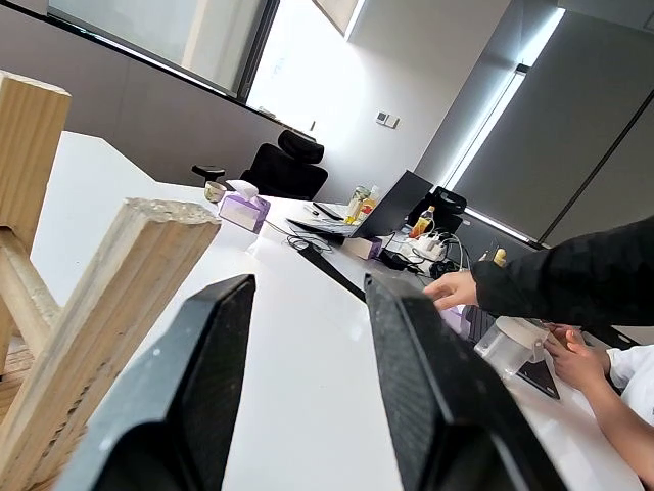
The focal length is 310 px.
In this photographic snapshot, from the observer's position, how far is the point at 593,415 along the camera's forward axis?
27.60 inches

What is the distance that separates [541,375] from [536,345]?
27.4 cm

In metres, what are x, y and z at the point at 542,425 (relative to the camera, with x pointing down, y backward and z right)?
(0.295, -0.565, 0.409)

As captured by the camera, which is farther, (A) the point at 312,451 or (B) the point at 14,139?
(A) the point at 312,451

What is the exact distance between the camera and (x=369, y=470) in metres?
0.329

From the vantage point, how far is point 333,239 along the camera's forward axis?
100.0 cm

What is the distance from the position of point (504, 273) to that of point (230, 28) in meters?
1.901

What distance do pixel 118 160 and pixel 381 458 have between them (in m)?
0.867

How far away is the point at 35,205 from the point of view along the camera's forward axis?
0.689 ft

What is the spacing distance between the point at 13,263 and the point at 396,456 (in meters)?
0.235

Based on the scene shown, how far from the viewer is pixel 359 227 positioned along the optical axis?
866mm

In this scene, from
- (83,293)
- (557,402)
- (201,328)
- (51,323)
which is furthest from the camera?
(557,402)

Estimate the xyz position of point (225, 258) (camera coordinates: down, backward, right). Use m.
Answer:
(-0.009, -0.589, -0.177)

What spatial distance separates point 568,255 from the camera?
0.487 metres

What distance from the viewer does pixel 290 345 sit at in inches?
17.72

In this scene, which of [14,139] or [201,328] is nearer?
[201,328]

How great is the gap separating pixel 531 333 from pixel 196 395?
0.643 metres

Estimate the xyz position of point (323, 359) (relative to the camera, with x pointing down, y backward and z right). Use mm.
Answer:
(142, -455, 7)

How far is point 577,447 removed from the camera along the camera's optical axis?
1.809 feet

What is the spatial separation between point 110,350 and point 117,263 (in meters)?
0.055

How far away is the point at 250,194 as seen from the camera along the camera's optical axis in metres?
0.774

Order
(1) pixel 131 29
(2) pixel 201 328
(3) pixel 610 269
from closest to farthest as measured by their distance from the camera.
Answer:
1. (2) pixel 201 328
2. (3) pixel 610 269
3. (1) pixel 131 29

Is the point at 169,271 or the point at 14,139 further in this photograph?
the point at 14,139
